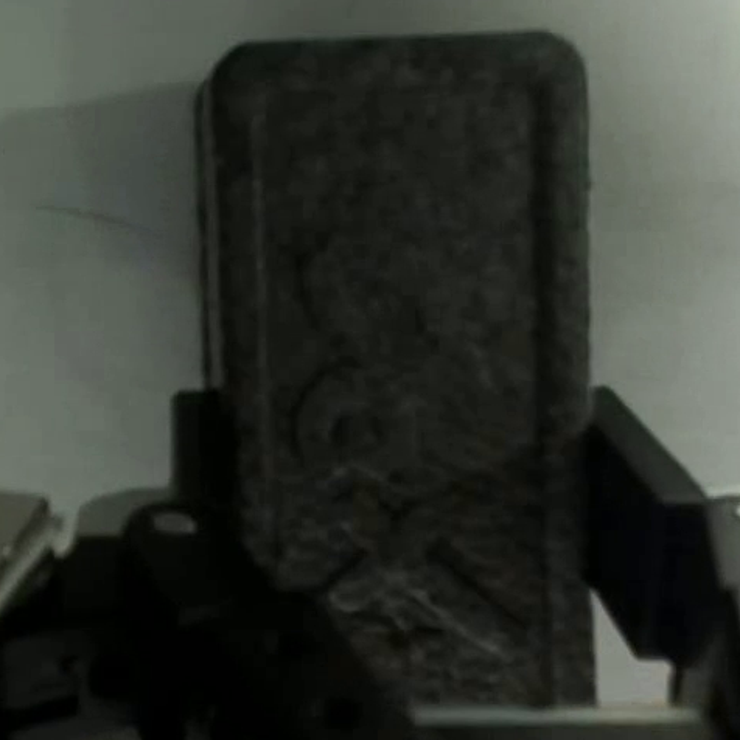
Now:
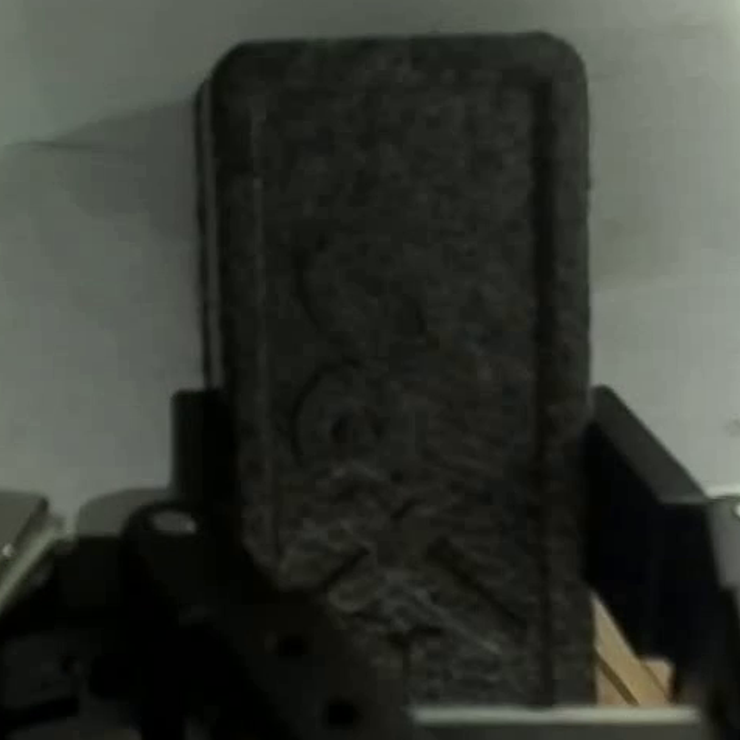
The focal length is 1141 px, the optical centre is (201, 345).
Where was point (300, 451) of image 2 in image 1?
moved
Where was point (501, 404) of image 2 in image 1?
moved
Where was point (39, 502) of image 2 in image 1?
on the gripper
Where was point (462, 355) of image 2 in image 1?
moved
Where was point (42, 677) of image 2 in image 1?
on the gripper
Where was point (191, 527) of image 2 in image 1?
on the gripper
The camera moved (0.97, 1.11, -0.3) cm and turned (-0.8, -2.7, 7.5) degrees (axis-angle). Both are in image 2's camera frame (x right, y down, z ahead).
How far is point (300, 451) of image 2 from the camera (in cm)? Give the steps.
In image 1: it moved, so can't triangulate
Depth ≈ 15.8 cm
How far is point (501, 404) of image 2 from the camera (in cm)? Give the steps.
In image 1: it moved, so can't triangulate
Depth ≈ 15.6 cm
